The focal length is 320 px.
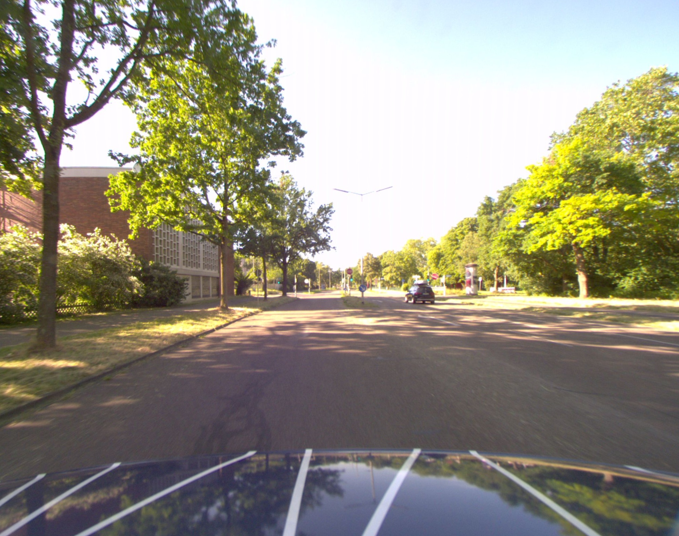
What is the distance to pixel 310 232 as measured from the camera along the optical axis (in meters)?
38.2

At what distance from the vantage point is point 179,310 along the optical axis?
20.9 meters

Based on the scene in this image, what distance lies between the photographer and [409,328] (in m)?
12.4

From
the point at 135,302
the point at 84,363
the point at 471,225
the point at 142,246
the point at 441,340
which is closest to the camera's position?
the point at 84,363

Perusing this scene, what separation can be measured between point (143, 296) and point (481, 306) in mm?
25406

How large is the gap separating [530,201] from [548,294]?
13.4 m

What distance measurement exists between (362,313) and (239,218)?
9969mm

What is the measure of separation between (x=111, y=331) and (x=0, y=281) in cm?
538

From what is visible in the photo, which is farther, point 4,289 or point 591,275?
point 591,275

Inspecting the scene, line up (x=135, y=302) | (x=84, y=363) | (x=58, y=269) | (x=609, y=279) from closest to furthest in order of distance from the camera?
(x=84, y=363)
(x=58, y=269)
(x=135, y=302)
(x=609, y=279)

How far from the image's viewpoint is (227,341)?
987 centimetres

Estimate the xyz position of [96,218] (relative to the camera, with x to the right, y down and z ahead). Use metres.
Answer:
(-17.87, -3.66, 22.07)

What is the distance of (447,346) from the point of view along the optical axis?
28.4 feet

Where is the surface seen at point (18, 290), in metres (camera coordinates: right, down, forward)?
(-12.91, 0.90, 11.59)

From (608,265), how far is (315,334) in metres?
33.8

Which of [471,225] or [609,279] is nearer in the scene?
[609,279]

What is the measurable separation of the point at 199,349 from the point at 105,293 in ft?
38.3

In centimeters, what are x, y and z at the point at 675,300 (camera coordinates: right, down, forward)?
(2350, 246, 2501)

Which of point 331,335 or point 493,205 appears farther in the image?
point 493,205

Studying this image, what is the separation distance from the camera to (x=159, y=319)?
1485 centimetres

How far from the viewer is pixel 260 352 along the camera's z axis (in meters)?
8.02

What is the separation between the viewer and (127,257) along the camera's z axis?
17839mm

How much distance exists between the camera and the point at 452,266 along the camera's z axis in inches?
3240
